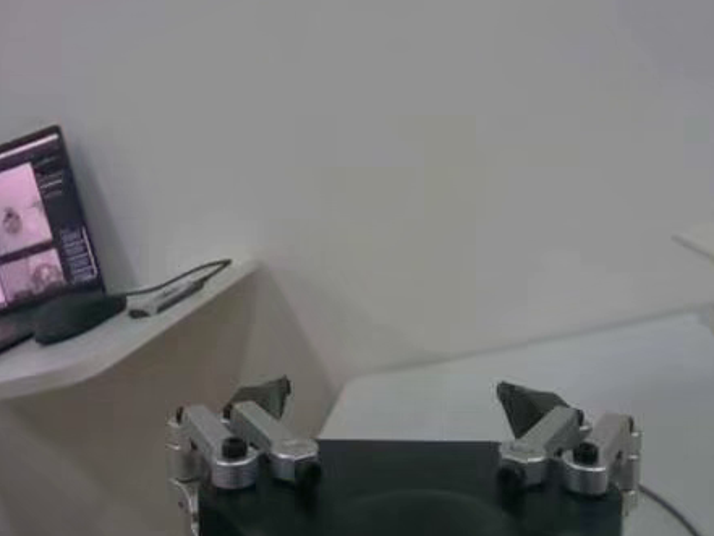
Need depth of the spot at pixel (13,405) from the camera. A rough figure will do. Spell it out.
Nine hundred forty-six millimetres.
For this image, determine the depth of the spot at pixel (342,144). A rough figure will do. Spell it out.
Six hundred ninety-five millimetres.
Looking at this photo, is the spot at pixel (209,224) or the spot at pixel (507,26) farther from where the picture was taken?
The spot at pixel (209,224).
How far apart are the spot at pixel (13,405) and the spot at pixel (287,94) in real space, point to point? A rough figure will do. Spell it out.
Seven hundred thirty-four millimetres.
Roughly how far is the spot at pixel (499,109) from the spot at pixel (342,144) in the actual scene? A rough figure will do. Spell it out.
Two hundred three millimetres.
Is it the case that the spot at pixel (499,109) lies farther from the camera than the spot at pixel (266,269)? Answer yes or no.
No.
